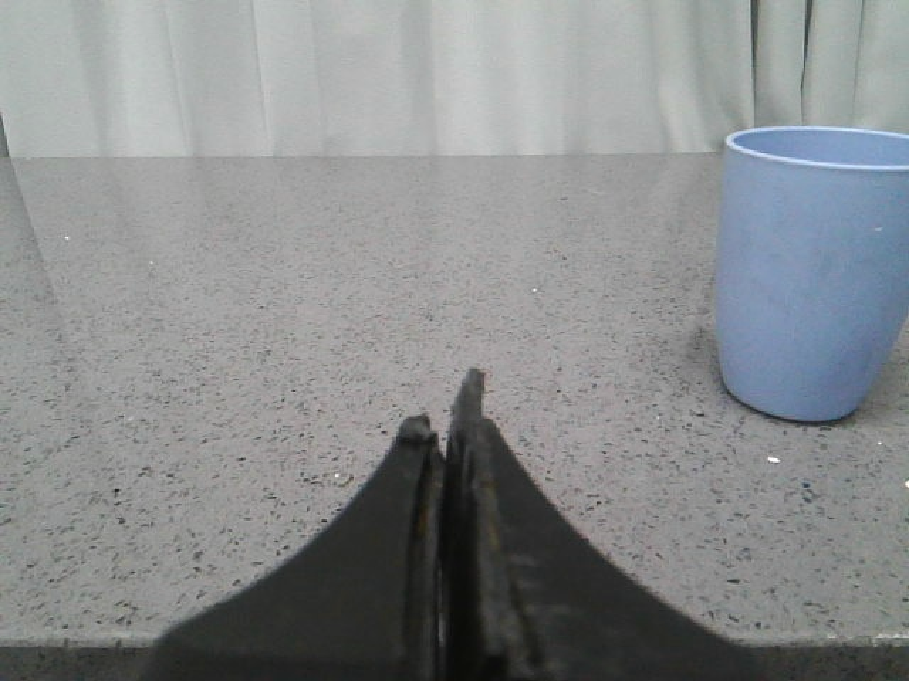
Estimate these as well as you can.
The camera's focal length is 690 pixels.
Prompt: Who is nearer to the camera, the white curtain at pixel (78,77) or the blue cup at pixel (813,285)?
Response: The blue cup.

